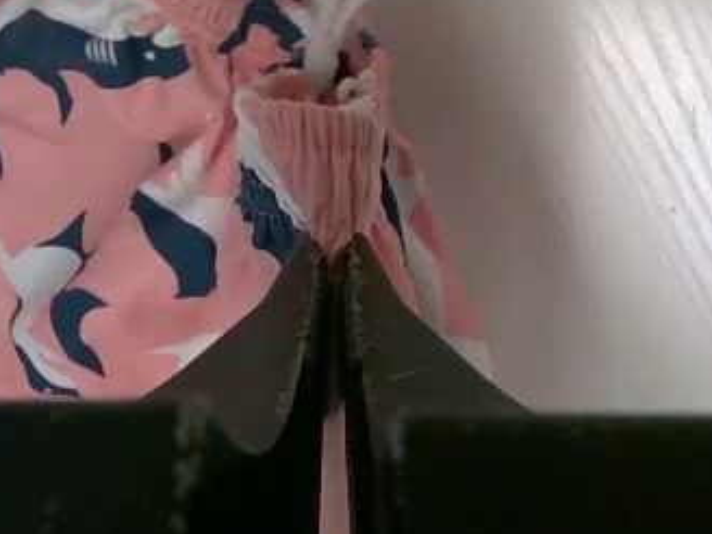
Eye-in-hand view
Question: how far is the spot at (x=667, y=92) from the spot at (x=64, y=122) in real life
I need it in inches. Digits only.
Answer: 8.1

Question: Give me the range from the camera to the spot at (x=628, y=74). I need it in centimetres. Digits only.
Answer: 27.3

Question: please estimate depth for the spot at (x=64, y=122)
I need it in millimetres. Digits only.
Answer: 320

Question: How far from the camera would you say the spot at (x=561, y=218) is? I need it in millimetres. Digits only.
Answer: 305

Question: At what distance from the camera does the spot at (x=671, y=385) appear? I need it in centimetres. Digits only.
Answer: 31.9

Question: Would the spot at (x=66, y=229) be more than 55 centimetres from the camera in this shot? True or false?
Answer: false

